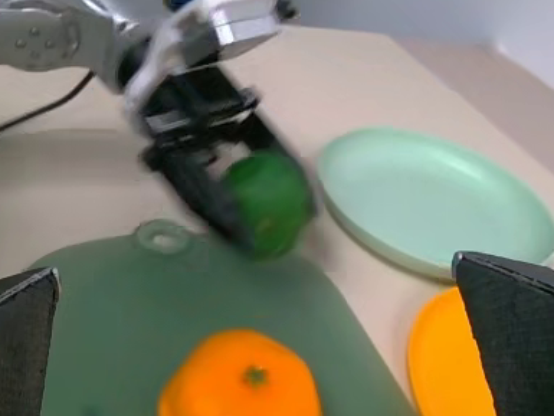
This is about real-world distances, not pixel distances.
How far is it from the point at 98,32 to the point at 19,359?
27.6cm

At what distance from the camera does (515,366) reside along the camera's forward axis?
86 millimetres

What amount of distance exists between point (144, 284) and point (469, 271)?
10.23 inches

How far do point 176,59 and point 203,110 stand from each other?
0.094 ft

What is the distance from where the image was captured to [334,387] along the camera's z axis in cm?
31.2

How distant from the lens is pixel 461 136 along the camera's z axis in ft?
2.078

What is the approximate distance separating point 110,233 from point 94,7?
5.43 inches

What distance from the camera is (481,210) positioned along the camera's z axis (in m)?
0.506

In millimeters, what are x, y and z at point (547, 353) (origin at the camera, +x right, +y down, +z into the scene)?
(36, 20, 80)

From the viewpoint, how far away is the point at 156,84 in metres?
0.300

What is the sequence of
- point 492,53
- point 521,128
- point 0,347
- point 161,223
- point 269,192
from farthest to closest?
1. point 492,53
2. point 521,128
3. point 161,223
4. point 269,192
5. point 0,347

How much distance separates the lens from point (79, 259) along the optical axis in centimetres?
33.5

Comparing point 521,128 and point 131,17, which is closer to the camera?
point 131,17

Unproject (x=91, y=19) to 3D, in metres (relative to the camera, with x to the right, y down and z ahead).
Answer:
(-0.102, -0.104, 0.309)

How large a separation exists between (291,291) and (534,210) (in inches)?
9.86

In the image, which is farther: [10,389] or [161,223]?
[161,223]

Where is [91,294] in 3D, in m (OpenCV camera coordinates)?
(-0.107, 0.050, 0.315)

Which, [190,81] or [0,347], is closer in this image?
[0,347]

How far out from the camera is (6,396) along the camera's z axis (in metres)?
0.070

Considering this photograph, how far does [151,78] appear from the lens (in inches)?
11.69

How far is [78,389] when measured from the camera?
26.6cm

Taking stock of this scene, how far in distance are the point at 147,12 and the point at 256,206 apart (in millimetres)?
128

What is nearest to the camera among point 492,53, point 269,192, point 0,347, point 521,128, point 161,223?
point 0,347
